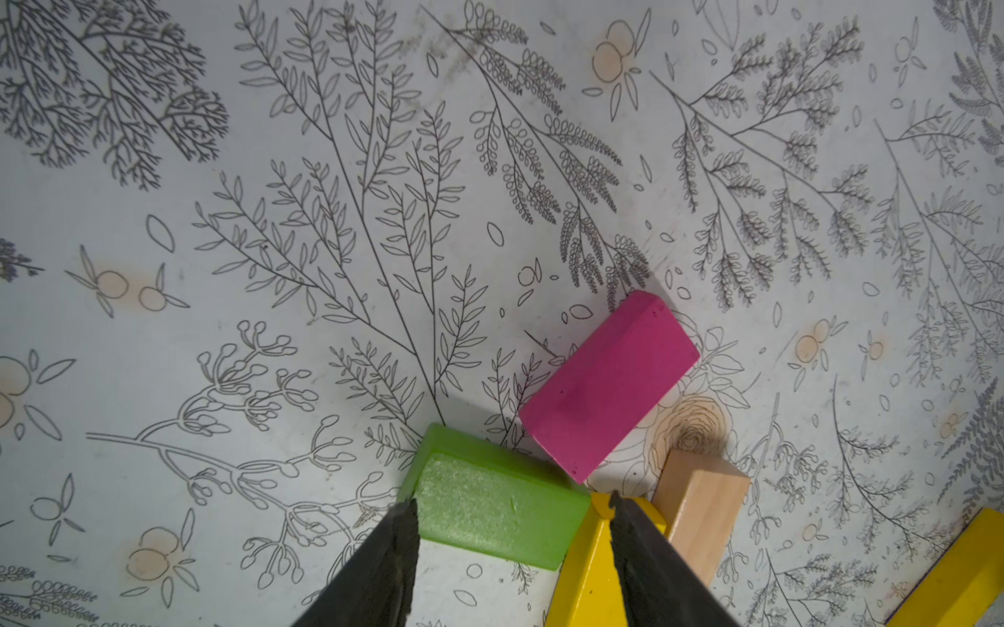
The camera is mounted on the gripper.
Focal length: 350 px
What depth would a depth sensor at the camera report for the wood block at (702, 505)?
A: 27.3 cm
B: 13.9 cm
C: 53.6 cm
B
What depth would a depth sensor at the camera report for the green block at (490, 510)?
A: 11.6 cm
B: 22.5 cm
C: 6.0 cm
A
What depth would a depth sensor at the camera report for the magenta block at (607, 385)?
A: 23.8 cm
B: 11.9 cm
B
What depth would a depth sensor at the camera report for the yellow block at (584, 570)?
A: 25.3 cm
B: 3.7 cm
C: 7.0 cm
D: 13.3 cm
D
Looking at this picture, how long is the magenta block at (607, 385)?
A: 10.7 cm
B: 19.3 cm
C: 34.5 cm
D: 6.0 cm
D
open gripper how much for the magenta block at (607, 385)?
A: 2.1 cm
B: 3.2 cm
B
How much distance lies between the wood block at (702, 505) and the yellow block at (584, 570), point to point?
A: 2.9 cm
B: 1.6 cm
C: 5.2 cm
C
